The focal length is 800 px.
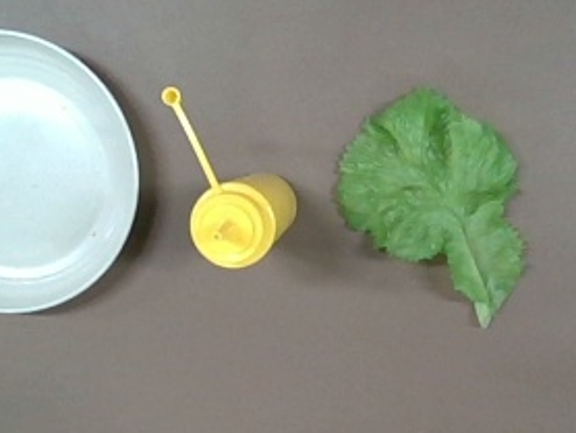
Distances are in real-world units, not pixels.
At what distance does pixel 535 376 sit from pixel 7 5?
466 mm

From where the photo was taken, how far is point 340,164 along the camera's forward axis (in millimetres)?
575

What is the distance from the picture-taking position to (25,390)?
0.616 meters

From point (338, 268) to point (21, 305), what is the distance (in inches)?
9.11

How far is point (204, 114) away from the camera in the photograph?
1.914 feet

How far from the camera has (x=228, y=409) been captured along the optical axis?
60.1cm

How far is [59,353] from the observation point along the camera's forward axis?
24.04 inches

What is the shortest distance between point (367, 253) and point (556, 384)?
17.0 cm

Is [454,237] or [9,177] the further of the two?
[9,177]

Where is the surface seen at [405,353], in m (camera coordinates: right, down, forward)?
(0.087, 0.101, 0.584)

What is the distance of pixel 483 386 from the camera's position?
58.0 centimetres

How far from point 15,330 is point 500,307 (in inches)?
14.30

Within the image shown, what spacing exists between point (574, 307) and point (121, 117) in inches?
13.72

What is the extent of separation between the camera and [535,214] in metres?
0.566

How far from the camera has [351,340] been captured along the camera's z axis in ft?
1.927

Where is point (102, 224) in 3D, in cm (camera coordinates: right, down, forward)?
(-13.3, 0.7, 58.6)

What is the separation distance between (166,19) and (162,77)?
4.0cm

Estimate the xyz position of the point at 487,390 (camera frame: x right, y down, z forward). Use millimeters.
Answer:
(148, 129, 580)

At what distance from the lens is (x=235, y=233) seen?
1.429ft

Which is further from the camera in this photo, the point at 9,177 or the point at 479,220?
the point at 9,177
